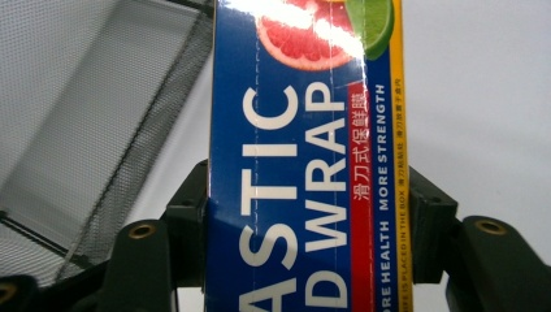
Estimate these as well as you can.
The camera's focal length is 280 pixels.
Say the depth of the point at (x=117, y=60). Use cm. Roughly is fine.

34

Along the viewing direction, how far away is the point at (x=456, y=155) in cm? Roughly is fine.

26

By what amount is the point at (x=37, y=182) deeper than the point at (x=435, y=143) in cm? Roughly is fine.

4

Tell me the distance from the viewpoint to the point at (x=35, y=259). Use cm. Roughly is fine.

28

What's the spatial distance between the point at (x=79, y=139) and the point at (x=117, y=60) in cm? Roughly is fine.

10

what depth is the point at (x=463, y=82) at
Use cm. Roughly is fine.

27

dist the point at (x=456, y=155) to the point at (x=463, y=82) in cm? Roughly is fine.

7

